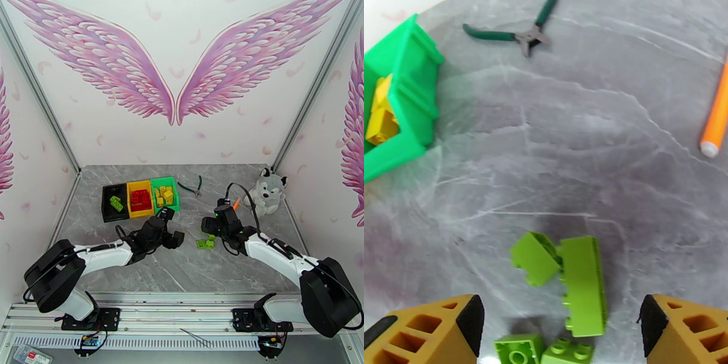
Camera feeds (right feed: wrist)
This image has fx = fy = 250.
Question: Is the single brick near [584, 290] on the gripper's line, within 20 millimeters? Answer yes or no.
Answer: No

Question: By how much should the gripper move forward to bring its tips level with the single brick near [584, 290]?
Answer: Approximately 38 millimeters

